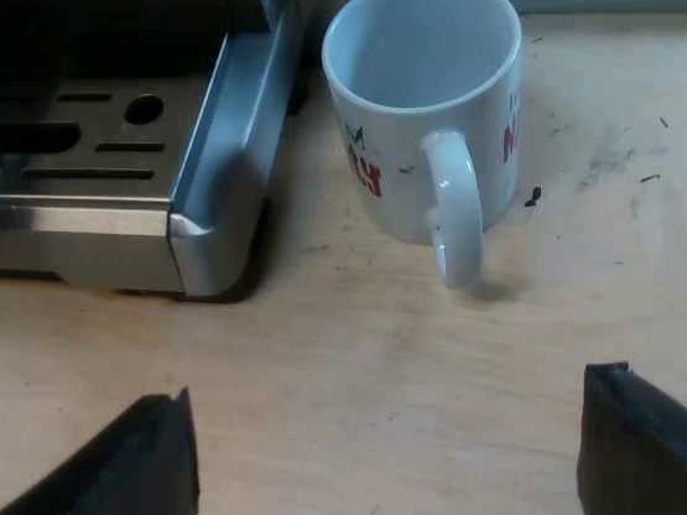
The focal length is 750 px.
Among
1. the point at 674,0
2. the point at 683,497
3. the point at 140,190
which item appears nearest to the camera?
the point at 683,497

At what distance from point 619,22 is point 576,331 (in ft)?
0.658

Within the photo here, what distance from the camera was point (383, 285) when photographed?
1.197 ft

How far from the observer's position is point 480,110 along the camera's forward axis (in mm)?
300

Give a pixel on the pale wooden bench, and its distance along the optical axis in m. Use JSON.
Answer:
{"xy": [369, 378], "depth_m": 0.339}

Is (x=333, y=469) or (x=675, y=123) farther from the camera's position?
(x=675, y=123)

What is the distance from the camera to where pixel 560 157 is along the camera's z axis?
1.274ft

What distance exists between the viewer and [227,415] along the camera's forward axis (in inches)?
13.42

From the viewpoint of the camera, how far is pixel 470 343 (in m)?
0.339

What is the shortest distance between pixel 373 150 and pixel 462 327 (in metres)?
0.092

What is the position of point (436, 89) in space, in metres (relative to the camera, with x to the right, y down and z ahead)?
(0.046, -0.084, 0.377)

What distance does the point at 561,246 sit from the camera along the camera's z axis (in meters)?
0.359

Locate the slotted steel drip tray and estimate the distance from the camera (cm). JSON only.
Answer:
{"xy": [227, 142], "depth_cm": 35.8}

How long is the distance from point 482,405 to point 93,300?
0.202 m

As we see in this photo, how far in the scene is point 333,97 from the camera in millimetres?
317

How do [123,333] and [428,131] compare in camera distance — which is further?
[123,333]

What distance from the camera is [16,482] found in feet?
1.118

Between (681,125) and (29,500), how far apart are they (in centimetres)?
38.0

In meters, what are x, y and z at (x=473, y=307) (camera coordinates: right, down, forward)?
(0.060, 0.023, 0.349)
